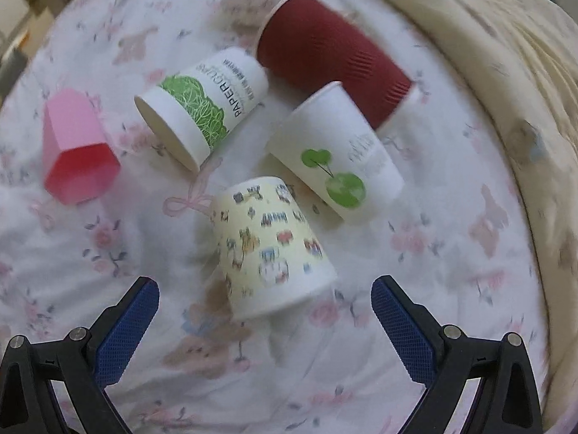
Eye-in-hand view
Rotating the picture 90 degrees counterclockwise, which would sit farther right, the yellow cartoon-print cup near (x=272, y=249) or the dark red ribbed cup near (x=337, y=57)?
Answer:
the yellow cartoon-print cup
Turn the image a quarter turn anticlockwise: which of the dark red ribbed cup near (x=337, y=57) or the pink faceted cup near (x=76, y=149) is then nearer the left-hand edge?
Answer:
the dark red ribbed cup
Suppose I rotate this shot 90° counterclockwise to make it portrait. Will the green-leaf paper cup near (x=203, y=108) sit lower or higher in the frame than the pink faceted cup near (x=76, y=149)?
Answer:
higher
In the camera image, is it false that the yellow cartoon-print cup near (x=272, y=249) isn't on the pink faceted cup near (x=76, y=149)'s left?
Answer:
no
